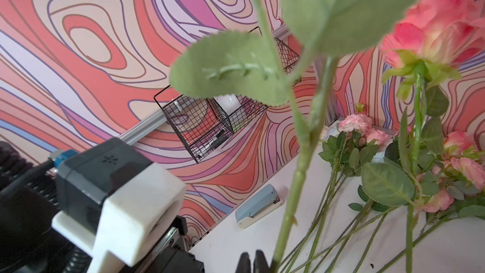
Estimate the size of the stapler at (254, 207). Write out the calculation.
Physical size ≈ 14.3 cm
Edges: (236, 220), (277, 192)
Size in the image = √((277 - 236)² + (220 - 192)²) = 50 px
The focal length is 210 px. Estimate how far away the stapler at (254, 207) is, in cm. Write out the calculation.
Depth = focal length × physical size / size in the image = 210 × 14.3 / 50 = 60.1 cm
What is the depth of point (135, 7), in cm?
48.5
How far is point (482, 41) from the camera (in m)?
0.156
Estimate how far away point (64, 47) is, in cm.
44.8
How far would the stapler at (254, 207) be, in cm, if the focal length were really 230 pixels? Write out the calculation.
Depth = focal length × physical size / size in the image = 230 × 14.3 / 50 = 65.8 cm
